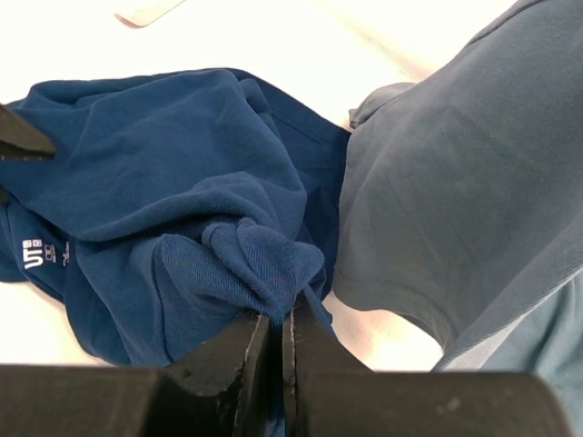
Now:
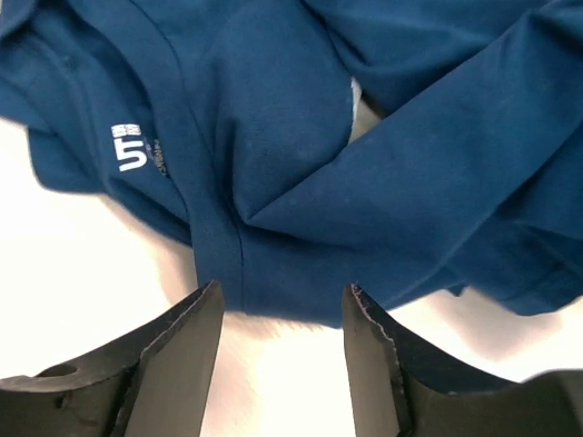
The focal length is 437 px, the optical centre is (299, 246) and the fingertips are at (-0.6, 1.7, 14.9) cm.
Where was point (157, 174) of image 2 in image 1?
[53, 267]
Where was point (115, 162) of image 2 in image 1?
[22, 263]
